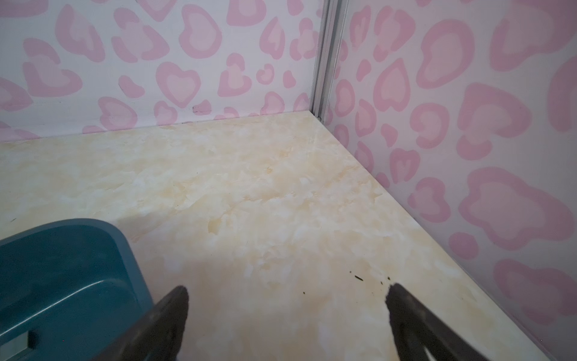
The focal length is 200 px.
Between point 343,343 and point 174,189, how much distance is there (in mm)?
246

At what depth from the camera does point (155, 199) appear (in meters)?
0.250

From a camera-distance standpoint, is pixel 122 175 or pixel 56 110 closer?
pixel 122 175

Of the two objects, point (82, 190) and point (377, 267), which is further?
point (82, 190)

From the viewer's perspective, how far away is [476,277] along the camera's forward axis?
26.1 cm

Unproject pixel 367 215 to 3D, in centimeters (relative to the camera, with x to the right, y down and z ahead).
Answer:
(10.3, 4.1, 25.9)

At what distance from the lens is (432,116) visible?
0.279 metres

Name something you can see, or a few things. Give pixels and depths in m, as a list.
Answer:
- tray (77,237): 0.154 m

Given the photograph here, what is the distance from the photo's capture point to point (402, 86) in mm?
309

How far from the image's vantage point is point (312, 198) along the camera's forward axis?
27.2 cm

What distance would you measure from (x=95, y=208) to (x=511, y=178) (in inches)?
18.28

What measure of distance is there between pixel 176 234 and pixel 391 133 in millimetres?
347

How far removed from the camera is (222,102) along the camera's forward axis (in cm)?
42.6

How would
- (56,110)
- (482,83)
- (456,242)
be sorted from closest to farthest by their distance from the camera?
(482,83) → (456,242) → (56,110)

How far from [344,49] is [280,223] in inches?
14.20

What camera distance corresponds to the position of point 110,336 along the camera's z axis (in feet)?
0.494

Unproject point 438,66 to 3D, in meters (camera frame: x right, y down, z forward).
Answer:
(0.197, -0.138, 0.261)

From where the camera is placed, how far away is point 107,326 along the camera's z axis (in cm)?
15.5
